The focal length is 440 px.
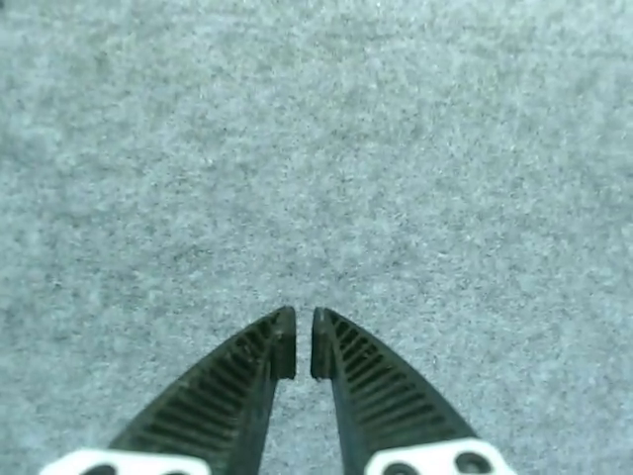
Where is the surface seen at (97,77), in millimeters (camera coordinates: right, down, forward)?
(-84, -59, 164)

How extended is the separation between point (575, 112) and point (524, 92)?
0.025 m

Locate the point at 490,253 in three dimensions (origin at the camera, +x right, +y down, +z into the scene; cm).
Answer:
(6.6, 0.6, 18.3)

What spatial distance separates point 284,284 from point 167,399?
0.267 feet

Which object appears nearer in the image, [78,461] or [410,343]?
[78,461]

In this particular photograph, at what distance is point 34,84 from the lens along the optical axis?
160 millimetres

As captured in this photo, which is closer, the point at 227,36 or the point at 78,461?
the point at 78,461

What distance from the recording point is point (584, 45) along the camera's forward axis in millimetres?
199

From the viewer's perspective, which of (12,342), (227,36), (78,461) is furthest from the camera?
(227,36)

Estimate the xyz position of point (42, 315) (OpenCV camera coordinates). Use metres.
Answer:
(-0.098, 0.026, 0.154)

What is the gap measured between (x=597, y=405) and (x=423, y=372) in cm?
7.6

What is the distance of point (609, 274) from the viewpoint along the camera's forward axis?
191mm

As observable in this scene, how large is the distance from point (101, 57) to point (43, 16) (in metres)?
0.026

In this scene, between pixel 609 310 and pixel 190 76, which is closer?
pixel 190 76

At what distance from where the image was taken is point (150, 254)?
0.161 m

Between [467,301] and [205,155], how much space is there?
0.383ft

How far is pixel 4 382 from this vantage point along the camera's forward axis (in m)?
0.150

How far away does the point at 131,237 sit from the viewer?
0.161 m

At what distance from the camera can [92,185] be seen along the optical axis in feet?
0.525

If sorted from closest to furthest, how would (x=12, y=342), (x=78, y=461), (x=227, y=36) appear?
(x=78, y=461) < (x=12, y=342) < (x=227, y=36)

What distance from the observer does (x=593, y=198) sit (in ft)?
0.633

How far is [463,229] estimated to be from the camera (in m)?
0.181

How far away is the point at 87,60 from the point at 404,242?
13.6 centimetres
